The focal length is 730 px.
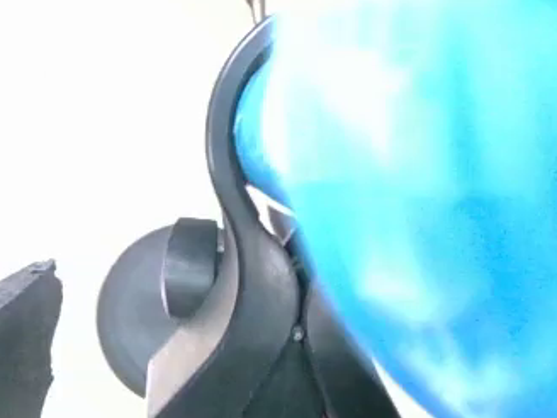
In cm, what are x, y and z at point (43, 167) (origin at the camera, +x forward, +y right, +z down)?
(44.5, -14.3, -2.6)

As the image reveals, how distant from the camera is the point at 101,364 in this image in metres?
0.43

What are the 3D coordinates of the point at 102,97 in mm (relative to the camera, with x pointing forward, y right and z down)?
(459, -111, -71)

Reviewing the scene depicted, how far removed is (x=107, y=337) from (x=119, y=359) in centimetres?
1.4

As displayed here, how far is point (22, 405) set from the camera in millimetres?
100

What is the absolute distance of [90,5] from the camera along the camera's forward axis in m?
0.47

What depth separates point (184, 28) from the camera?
1.562 feet

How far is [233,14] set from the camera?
484 mm

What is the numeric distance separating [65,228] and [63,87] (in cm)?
8.9

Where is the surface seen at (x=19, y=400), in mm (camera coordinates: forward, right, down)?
(99, -34, 25)

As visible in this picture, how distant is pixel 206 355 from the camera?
146 millimetres

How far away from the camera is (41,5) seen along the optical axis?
18.08 inches

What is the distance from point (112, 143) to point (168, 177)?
0.134 ft

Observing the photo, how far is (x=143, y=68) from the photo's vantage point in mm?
467

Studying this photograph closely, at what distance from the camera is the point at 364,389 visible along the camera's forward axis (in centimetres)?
14.9
